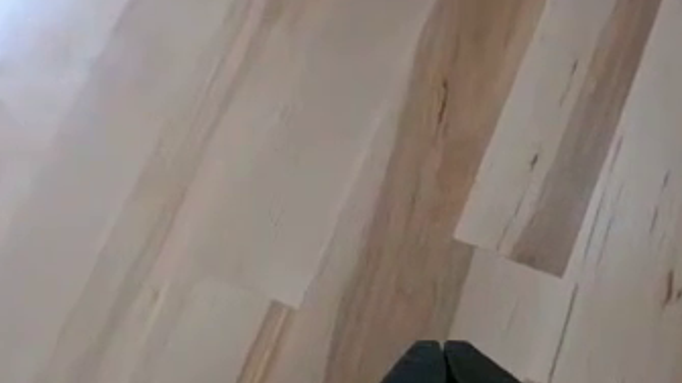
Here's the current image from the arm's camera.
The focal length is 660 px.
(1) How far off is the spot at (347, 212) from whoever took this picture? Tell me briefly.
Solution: Estimated at 10.4 in.
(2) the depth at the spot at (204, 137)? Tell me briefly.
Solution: About 11.3 in from the camera.
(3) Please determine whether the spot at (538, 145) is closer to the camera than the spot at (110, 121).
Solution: Yes
